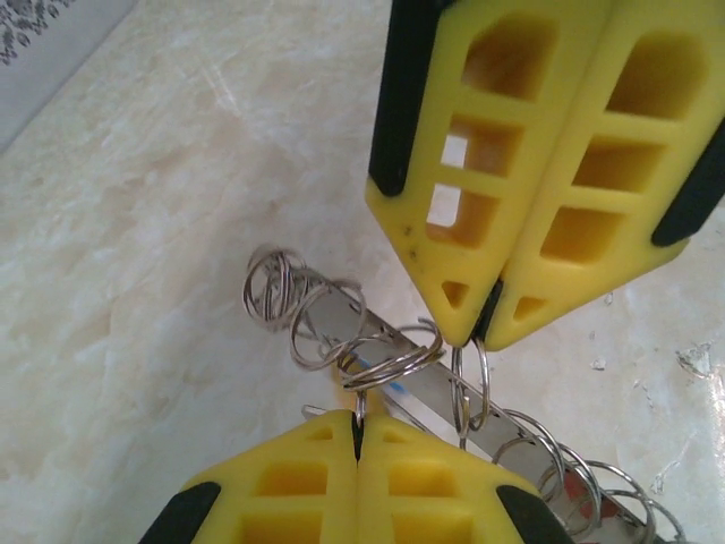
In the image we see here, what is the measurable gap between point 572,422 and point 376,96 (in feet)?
0.94

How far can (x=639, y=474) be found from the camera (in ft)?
0.62

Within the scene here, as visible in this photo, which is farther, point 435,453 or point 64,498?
point 64,498

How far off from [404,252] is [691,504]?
7.58 inches

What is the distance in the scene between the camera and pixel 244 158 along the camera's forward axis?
14.46 inches

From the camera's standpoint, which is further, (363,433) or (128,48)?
(128,48)

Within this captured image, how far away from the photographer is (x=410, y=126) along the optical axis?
6.2cm

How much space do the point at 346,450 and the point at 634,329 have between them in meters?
0.20

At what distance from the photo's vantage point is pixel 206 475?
0.221 ft

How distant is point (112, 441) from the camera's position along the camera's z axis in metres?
0.25

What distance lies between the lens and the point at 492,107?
0.198ft

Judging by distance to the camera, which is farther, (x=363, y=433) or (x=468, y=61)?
(x=363, y=433)

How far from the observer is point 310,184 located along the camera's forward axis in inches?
13.07

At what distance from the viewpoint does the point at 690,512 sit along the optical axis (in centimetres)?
17.8

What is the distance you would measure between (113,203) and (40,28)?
0.33 metres

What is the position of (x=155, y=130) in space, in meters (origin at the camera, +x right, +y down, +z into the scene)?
(-0.189, -0.138, 0.421)

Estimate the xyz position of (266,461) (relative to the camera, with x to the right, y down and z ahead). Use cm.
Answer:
(-1.4, 3.0, 7.1)
